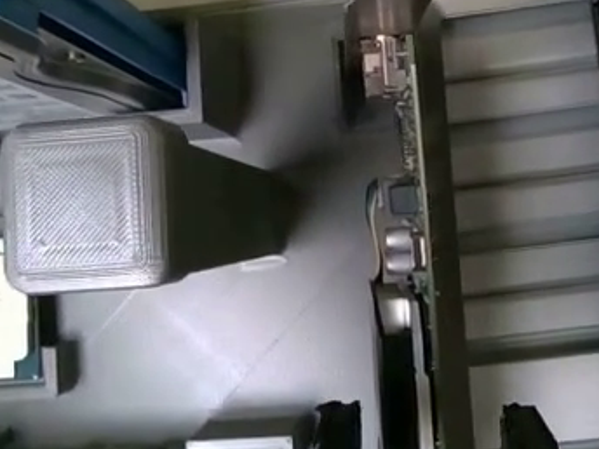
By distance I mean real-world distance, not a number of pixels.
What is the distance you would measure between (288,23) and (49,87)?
0.325ft

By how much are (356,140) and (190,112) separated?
0.062 meters

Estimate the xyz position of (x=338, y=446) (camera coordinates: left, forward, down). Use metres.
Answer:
(-0.007, 0.127, 0.040)

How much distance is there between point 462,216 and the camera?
0.247m

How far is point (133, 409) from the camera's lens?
26.1cm

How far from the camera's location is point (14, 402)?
0.268m

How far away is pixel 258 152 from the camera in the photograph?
255 mm

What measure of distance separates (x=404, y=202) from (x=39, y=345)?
0.502 ft

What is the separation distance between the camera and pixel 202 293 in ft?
0.845

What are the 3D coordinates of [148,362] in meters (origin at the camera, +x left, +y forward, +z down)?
(0.054, 0.260, 0.050)

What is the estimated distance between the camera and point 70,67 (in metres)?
0.174

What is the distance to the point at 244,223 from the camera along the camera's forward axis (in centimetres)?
19.0

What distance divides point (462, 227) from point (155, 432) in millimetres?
133

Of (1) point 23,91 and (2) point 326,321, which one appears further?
(2) point 326,321

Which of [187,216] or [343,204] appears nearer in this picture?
[187,216]

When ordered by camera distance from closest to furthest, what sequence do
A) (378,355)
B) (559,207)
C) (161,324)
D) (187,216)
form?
1. (187,216)
2. (378,355)
3. (559,207)
4. (161,324)

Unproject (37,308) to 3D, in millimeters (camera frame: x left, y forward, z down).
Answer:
(92, 258, 29)

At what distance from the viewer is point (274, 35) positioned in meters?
0.254

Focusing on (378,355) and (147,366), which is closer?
(378,355)

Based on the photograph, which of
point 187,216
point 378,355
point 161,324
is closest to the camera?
point 187,216

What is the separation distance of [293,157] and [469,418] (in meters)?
0.113

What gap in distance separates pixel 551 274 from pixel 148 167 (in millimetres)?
173

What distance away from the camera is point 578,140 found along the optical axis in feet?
0.779
